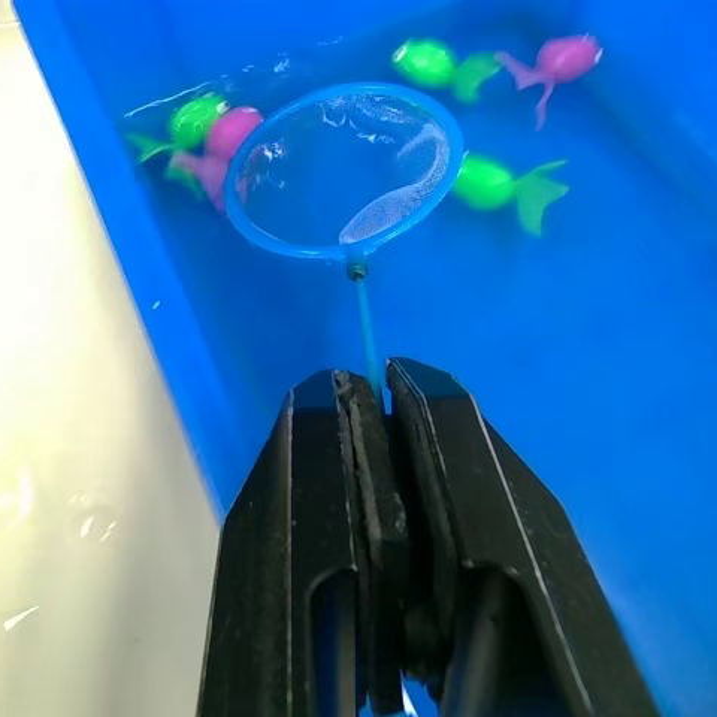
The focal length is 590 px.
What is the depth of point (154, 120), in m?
0.220
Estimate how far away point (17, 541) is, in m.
0.186
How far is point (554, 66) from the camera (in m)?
0.212
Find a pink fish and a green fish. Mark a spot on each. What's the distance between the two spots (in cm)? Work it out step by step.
Pink fish: at (566, 59), depth ≈ 20.9 cm
Green fish: at (423, 60), depth ≈ 21.6 cm
Difference across the image ≈ 5.1 cm
Depth difference = 21.6 − 20.9 = 0.7 cm
Total distance = √(difference across the image² + depth difference²) = √(5.1² + 0.7²) = 5.1 cm
